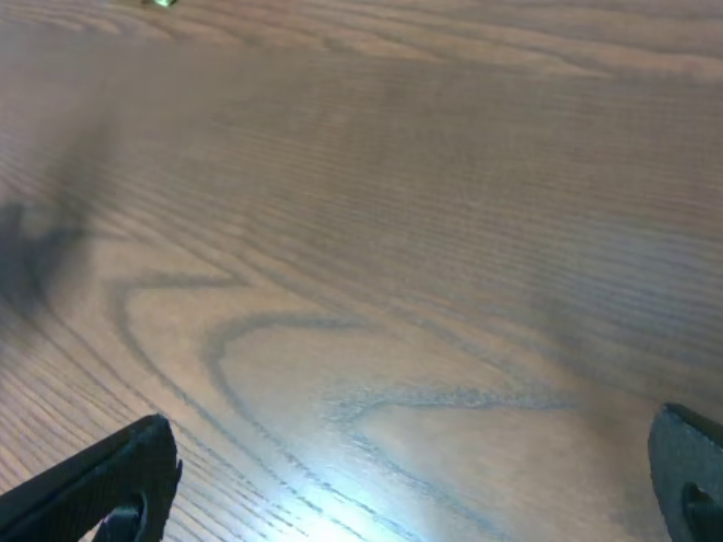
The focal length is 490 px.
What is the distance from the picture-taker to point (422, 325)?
0.251m

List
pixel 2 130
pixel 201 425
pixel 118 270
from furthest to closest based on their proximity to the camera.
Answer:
pixel 2 130
pixel 118 270
pixel 201 425

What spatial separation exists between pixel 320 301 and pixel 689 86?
230 mm

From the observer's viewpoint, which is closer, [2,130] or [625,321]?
[625,321]

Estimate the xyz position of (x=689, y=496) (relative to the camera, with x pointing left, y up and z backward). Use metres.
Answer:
(-0.056, -0.038, -0.078)

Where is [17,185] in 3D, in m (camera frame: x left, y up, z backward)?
(0.297, 0.074, -0.444)

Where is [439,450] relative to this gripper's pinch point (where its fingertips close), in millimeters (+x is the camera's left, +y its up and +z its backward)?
(-29, -49, -130)

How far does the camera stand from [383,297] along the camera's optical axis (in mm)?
266

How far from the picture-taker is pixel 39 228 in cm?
40.9

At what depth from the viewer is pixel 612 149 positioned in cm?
24.6

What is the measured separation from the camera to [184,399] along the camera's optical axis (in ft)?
0.956

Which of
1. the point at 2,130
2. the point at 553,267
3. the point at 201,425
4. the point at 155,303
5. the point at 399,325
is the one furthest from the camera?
the point at 2,130

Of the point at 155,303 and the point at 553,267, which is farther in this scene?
the point at 155,303

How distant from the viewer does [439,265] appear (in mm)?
260

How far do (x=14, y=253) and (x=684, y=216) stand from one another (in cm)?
46.9

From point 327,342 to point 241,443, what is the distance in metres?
0.070

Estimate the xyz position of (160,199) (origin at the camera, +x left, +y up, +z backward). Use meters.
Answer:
(0.145, 0.052, -0.367)

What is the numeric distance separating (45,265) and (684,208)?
427 millimetres

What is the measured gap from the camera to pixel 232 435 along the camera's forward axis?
0.270 m

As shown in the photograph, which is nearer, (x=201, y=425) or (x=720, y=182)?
(x=720, y=182)

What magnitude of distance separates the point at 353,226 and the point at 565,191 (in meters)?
0.121

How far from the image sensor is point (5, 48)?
55.9cm

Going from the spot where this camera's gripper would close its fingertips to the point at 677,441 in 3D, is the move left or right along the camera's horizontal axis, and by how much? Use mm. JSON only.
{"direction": "right", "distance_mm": 48}

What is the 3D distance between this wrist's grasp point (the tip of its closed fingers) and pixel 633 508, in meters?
0.149

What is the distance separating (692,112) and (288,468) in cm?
27.6

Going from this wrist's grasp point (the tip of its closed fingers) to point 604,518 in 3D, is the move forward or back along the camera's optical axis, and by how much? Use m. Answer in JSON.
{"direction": "forward", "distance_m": 0.094}

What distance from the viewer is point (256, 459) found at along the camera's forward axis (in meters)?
0.259
